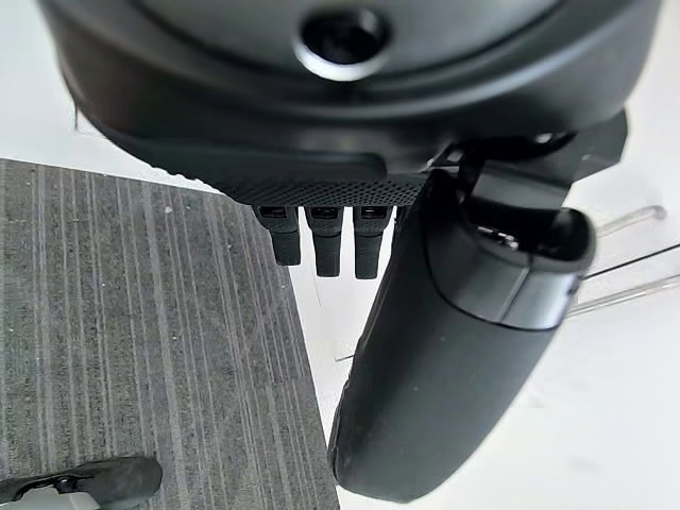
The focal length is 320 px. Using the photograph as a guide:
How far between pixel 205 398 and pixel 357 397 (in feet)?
1.86

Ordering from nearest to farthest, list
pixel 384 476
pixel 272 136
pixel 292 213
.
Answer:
pixel 272 136, pixel 384 476, pixel 292 213

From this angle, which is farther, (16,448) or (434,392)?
(16,448)

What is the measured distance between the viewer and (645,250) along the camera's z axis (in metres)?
0.28

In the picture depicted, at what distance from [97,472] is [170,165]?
0.54m

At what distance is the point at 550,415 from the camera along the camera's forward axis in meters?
0.34

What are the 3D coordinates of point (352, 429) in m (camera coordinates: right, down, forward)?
(0.000, 0.035, 0.070)

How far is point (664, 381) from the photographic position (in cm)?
27.2

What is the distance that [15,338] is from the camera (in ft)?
1.40

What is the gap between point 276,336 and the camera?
65.9 cm

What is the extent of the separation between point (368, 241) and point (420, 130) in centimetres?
11.2

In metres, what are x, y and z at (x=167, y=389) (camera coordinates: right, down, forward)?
(-0.296, 0.193, 0.510)

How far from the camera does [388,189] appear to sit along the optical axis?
9.2 centimetres

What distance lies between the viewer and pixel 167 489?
468 millimetres

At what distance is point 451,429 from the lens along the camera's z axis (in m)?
0.06

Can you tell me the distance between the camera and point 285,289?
708 millimetres

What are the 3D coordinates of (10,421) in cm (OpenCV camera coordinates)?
(-43.2, 19.3, 39.3)

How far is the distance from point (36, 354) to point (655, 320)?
71.4 centimetres

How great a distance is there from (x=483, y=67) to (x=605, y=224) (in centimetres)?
33.3

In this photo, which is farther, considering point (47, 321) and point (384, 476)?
point (47, 321)

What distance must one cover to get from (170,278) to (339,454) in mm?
584

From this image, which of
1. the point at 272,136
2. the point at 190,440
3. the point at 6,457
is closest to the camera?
the point at 272,136

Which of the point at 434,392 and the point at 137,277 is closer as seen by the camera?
the point at 434,392
